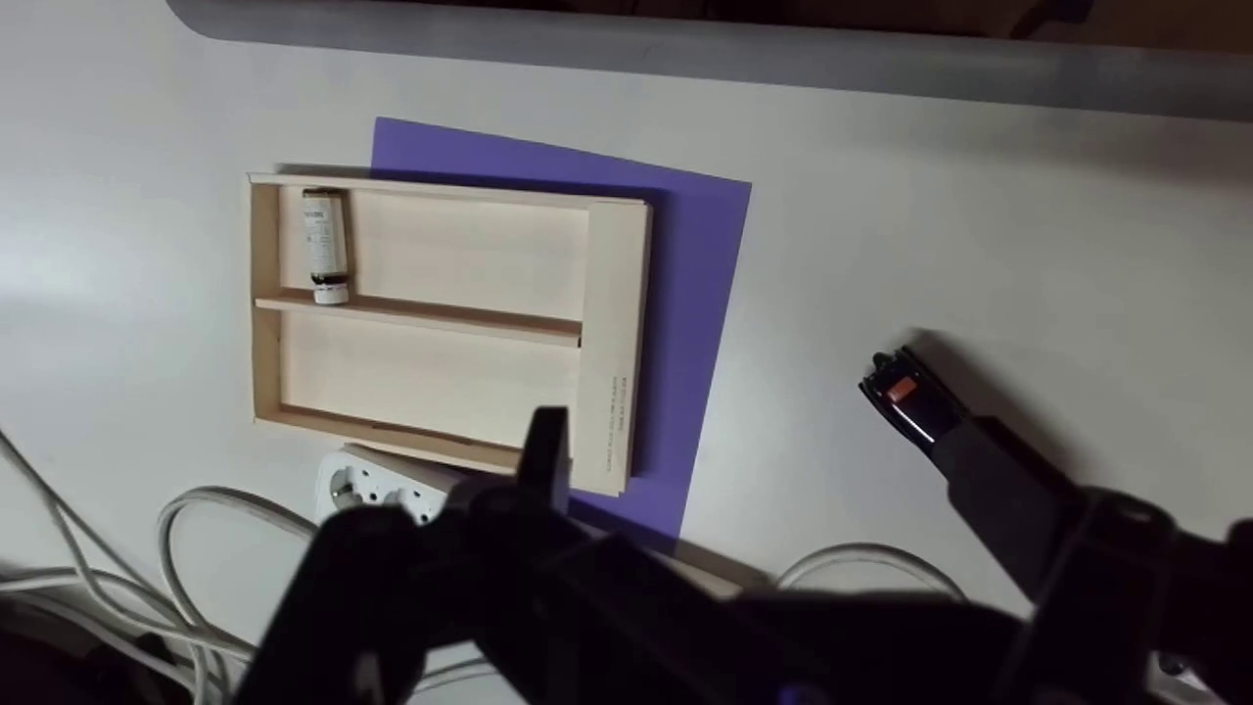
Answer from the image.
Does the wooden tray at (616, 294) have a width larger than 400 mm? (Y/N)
N.
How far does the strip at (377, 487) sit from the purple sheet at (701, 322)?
258 mm.
